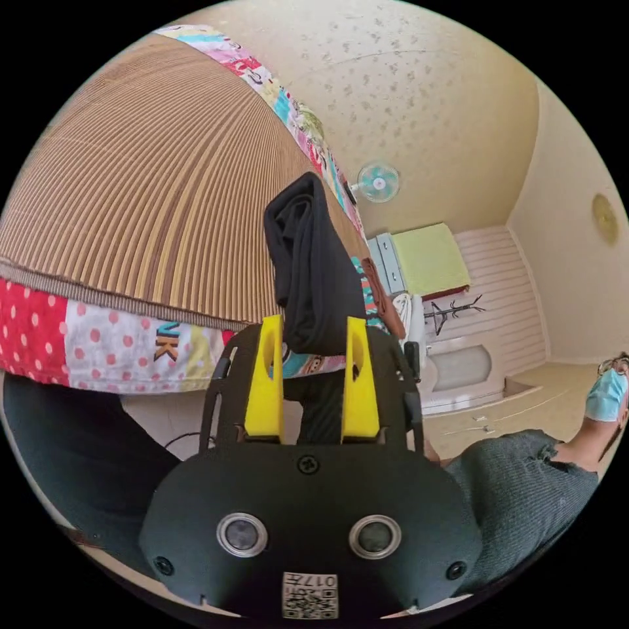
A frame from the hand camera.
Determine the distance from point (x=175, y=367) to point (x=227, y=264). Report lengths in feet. ~0.5 ft.
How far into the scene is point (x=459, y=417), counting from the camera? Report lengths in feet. ~4.6 ft.
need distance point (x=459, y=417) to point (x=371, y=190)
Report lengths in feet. ~7.9 ft.
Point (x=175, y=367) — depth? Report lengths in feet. ~0.6 ft.
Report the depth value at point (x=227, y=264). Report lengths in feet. ~0.8 ft.
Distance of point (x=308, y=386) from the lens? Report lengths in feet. ~2.4 ft.
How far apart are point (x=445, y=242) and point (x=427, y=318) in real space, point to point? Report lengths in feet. ~4.0 ft.
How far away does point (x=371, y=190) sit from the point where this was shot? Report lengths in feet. ~4.7 ft.
